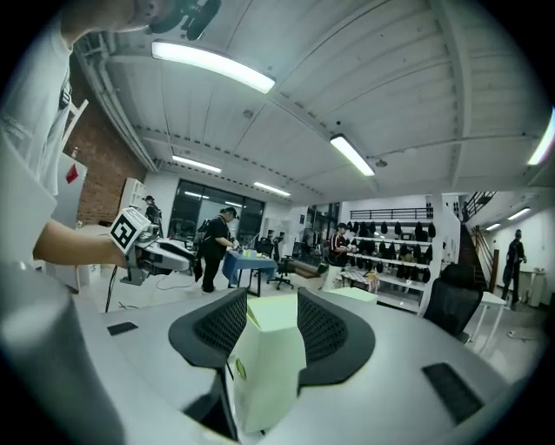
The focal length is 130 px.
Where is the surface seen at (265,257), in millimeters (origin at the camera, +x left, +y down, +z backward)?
(213, 632, -2335)

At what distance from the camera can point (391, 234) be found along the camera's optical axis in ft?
7.565

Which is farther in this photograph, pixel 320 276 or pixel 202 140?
pixel 320 276

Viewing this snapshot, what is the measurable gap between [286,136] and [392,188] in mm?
3057

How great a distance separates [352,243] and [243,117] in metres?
3.483

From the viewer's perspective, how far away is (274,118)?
1.716 m

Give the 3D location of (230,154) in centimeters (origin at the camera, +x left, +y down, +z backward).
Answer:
(111.8, -164.5, -287.7)

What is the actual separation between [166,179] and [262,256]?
14.122 ft

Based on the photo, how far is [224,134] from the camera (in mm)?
2168

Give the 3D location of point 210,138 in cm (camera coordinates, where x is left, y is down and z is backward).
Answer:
(139.2, -176.2, -228.4)

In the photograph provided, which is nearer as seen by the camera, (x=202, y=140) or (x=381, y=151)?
(x=381, y=151)

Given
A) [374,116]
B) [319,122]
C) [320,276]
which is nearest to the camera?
[374,116]

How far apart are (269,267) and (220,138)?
8.871ft

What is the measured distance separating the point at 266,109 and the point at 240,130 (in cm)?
71.1

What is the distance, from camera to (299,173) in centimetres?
339.0

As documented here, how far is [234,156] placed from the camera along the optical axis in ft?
9.593

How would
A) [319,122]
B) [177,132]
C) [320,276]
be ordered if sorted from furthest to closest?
1. [320,276]
2. [177,132]
3. [319,122]

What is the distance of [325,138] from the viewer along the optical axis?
1689 mm

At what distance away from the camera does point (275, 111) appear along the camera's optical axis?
1577mm

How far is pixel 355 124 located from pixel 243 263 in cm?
267.5

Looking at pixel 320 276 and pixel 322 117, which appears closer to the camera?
pixel 322 117

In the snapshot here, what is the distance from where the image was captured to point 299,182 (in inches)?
155.36

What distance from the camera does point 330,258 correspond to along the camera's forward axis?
104.19 inches
